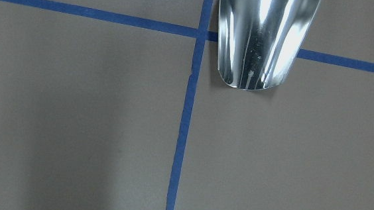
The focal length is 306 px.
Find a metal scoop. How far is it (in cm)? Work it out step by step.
Location: (268, 16)
Opposite edges: (218, 15), (313, 18)
Size in pixels = sqrt((313 - 218)^2 + (18 - 15)^2) = 95 px
Physical size: about 8.9 cm
Depth = focal length * physical size / size in pixels = 306 * 8.9 / 95 = 28.7 cm
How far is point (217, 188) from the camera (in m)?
0.327
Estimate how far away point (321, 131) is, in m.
0.331
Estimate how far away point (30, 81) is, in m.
0.316
